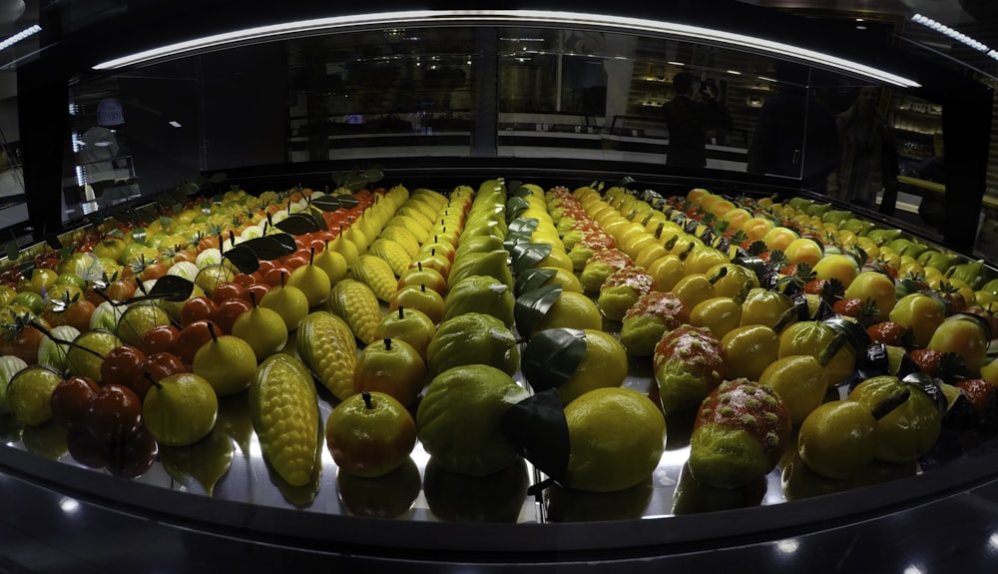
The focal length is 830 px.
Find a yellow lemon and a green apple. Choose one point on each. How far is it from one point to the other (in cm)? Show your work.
Yellow lemon: pixel (613, 439), depth ≈ 43.1 cm
Green apple: pixel (370, 434), depth ≈ 43.8 cm
Gap across the image ≈ 12.7 cm
Depth gap = 43.8 − 43.1 = 0.7 cm
Distance = √(gap across the image² + depth gap²) = √(12.7² + 0.7²) = 12.7 cm
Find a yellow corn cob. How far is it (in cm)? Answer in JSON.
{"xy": [285, 416], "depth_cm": 46.9}
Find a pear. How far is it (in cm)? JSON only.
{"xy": [226, 363], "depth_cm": 53.8}
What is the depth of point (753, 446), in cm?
43.9
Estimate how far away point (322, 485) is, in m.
0.439
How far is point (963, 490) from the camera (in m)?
0.388
